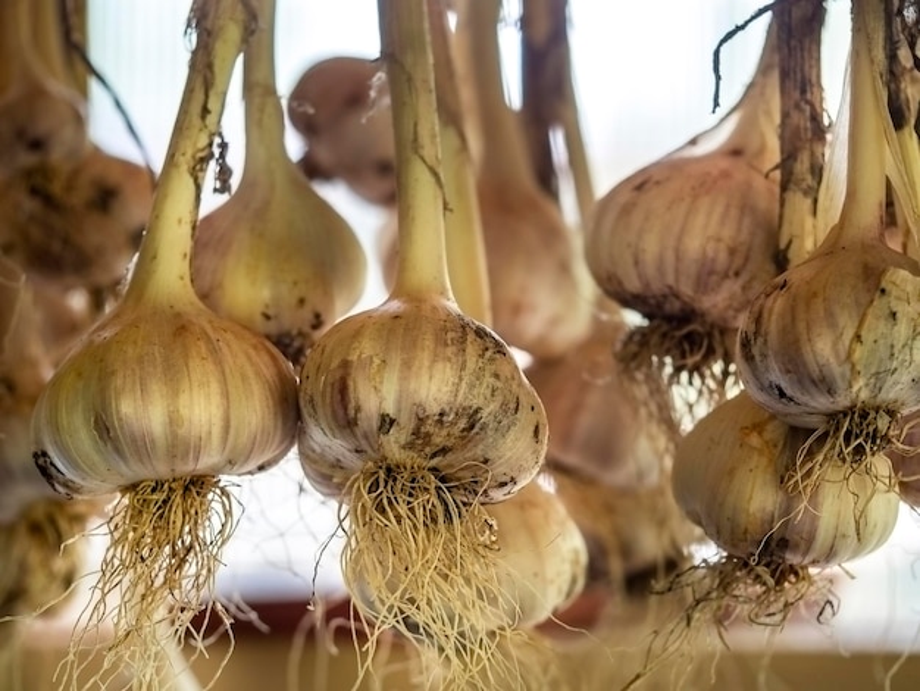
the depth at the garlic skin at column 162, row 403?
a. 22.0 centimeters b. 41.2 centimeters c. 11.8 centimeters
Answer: b.
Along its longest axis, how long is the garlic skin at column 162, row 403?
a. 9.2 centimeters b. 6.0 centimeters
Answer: b.
